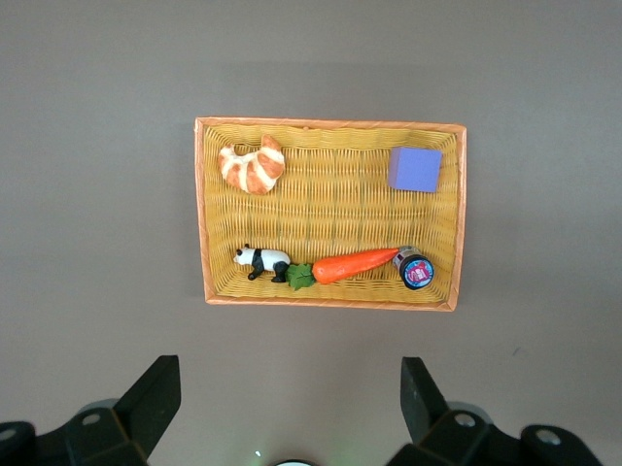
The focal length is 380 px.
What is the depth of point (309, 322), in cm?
66.1
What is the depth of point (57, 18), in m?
0.58
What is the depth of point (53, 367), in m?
0.68
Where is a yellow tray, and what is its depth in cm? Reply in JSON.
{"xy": [331, 206], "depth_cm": 62.0}
